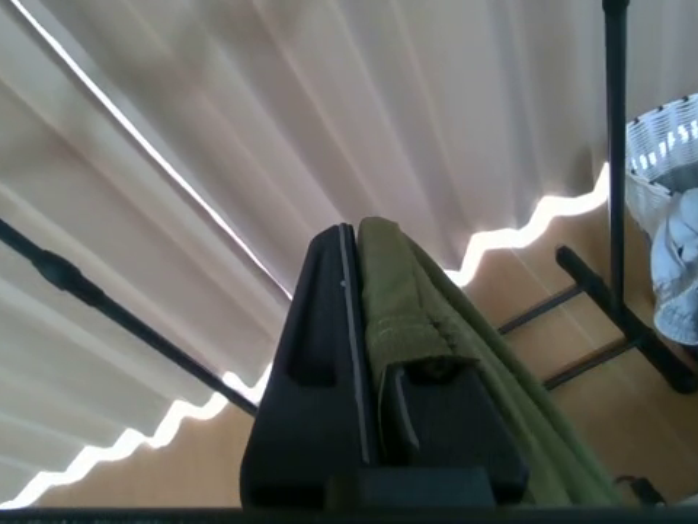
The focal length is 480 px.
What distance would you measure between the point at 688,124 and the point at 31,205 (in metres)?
1.049

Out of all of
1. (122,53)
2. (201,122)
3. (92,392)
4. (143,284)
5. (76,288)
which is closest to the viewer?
(76,288)

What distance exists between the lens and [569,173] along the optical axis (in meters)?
1.134

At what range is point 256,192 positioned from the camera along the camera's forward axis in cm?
90.9

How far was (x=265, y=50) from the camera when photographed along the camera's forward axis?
2.381ft

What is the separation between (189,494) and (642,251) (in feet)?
4.012

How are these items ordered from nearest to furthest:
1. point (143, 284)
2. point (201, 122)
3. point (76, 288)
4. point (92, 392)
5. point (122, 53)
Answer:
point (76, 288), point (122, 53), point (201, 122), point (143, 284), point (92, 392)

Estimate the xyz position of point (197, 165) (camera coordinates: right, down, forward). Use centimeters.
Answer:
(-26.1, -16.6, 80.3)

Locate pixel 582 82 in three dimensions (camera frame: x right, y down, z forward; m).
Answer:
(0.452, -0.350, 0.956)

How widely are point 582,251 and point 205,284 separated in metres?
0.866

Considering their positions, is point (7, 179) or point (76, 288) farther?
point (7, 179)

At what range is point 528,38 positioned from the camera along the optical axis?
33.51 inches

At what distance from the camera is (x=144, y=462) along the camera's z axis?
1314mm

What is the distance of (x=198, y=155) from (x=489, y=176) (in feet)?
2.017

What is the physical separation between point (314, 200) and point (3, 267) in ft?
1.901

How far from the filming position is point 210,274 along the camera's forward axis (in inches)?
40.44

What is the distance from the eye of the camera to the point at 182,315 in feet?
3.375

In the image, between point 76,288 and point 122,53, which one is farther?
point 122,53

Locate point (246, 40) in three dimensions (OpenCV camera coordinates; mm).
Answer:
(-154, -331, 701)

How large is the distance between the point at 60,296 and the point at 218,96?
514 mm

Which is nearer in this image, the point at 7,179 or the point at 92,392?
the point at 7,179

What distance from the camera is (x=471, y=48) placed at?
2.714 ft

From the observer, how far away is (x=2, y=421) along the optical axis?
1113mm
